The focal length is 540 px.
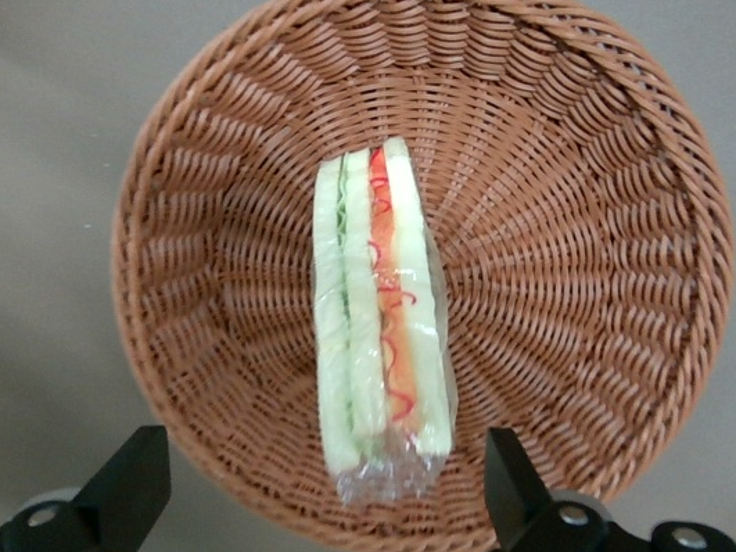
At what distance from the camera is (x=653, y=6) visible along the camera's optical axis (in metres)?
0.267

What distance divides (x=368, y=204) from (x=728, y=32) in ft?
0.678

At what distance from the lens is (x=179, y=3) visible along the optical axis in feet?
0.925

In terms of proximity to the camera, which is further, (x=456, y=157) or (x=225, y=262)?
(x=225, y=262)

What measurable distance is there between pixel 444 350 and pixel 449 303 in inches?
3.39

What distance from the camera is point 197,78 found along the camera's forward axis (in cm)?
23.7

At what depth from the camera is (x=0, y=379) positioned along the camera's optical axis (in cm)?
34.5

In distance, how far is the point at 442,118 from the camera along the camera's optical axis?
0.274 meters

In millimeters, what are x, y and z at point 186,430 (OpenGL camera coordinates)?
(-95, -81, -282)

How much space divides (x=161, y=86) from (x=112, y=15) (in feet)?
0.144

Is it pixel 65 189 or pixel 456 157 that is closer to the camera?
pixel 456 157

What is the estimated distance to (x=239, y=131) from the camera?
27.2cm

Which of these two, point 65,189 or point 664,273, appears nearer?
point 664,273

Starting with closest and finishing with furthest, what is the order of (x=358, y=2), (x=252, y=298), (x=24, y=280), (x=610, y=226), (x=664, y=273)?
1. (x=358, y=2)
2. (x=664, y=273)
3. (x=610, y=226)
4. (x=252, y=298)
5. (x=24, y=280)

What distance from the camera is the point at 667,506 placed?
335mm

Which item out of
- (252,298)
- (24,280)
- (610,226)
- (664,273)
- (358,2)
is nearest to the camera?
(358,2)

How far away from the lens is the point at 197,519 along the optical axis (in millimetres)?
360

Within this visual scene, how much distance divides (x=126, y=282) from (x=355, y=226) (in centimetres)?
12.2

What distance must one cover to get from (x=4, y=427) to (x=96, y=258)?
137 millimetres

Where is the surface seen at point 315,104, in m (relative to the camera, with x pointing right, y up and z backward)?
(-0.027, 0.089, -0.277)

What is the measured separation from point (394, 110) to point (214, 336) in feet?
0.525

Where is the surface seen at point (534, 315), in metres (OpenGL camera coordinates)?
(0.091, -0.021, -0.292)

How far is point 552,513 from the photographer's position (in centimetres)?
10.6
